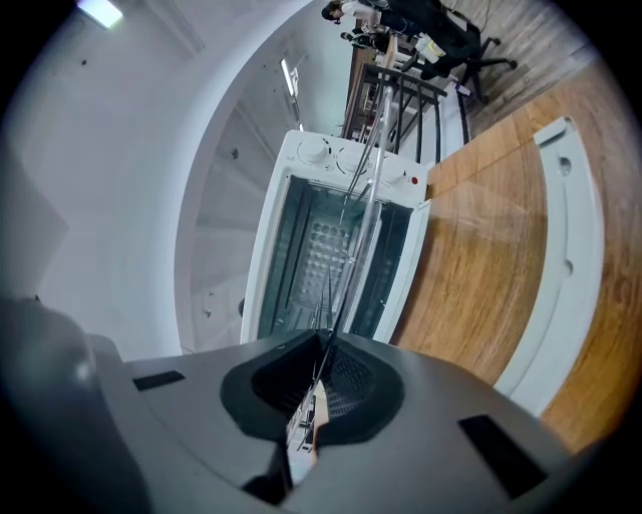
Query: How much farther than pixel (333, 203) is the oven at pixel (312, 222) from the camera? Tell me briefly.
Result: Approximately 5.1 in.
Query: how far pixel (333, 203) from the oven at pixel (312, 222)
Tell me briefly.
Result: Somewhere around 5.6 in.
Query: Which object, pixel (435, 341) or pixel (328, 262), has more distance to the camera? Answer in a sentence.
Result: That's pixel (328, 262).
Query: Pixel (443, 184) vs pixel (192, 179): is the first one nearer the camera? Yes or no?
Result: yes
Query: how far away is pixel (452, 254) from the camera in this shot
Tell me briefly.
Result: Around 6.4 in.
